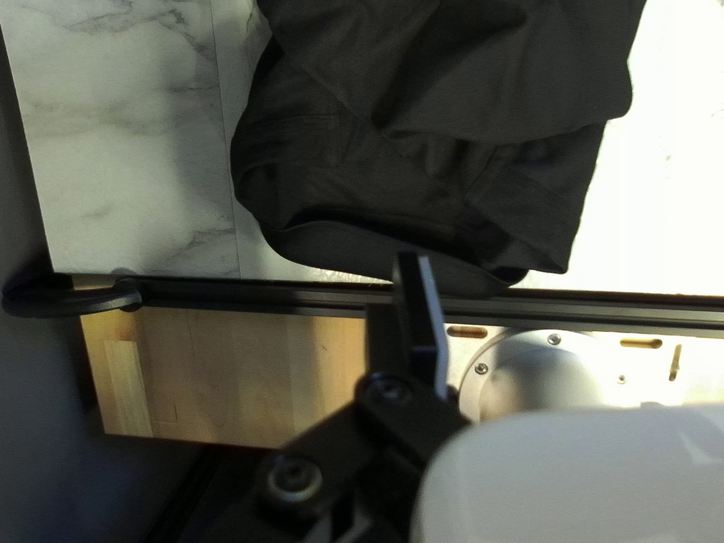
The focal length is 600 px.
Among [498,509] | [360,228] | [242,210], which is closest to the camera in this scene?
[498,509]

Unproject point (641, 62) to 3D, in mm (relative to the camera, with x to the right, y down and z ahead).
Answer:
(163, -122, 356)

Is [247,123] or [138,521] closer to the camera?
[247,123]

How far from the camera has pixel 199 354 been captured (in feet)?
1.60

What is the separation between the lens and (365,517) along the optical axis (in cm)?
10.3

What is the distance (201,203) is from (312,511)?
370 millimetres

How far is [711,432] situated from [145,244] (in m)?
0.43

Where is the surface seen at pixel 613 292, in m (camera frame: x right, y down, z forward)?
(0.169, 0.014, 0.408)

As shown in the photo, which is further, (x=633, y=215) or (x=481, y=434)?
(x=633, y=215)

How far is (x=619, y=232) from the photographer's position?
39.3 centimetres

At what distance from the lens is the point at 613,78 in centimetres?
34.1

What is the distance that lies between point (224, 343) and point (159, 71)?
8.29 inches

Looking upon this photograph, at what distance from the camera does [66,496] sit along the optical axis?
537 millimetres

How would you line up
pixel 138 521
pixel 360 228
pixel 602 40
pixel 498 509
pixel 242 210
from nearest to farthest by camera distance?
pixel 498 509, pixel 602 40, pixel 360 228, pixel 242 210, pixel 138 521

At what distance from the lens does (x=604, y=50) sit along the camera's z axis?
334 millimetres

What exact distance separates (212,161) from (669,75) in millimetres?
294

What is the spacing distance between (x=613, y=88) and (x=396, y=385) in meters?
0.30

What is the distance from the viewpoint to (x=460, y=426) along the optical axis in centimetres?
8.9

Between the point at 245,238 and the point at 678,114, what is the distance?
0.29 metres

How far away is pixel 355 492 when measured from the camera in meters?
0.10

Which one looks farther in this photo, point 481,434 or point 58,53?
point 58,53

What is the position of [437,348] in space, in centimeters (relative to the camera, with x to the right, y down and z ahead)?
(1.3, 1.4, 10.8)

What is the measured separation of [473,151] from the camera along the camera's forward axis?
14.00 inches
